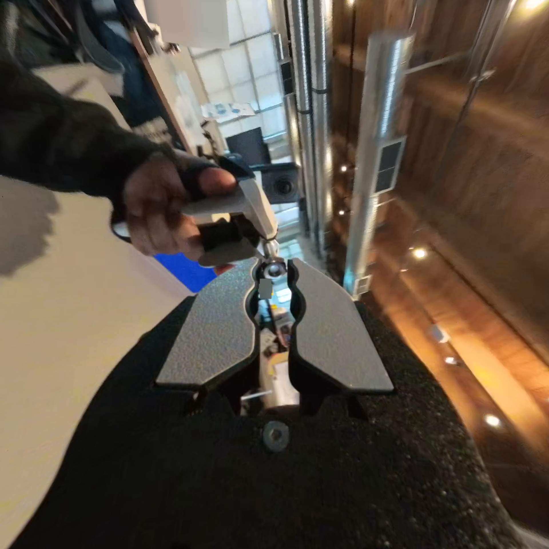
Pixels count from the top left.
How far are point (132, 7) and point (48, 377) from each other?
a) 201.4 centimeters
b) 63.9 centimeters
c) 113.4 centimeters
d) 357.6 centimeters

a

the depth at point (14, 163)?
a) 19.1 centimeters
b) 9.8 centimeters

a

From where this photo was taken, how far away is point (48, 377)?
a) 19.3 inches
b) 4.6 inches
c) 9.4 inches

c

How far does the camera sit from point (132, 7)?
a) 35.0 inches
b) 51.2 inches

b

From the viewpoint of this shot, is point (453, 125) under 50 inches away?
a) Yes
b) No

b

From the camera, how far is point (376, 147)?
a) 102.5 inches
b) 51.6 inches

a

